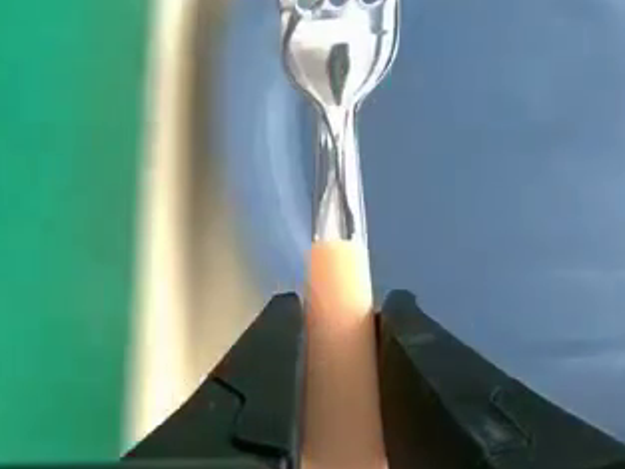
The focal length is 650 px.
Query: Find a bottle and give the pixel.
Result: No bottle in view
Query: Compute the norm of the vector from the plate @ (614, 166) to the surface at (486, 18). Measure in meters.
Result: Around 0.076 m
